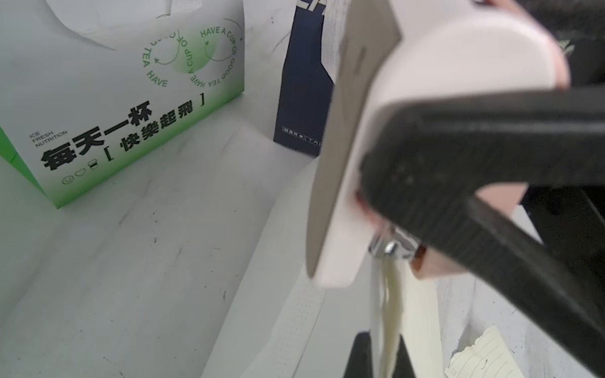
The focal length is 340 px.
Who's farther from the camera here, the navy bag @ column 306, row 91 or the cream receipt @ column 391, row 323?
The navy bag.

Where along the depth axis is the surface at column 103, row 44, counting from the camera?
261 millimeters.

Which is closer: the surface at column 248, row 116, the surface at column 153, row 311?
The surface at column 153, row 311.

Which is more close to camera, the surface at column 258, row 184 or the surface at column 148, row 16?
The surface at column 148, row 16.

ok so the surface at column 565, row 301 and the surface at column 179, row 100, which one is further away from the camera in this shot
The surface at column 179, row 100.

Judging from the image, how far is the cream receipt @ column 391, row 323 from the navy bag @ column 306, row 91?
269 millimeters.

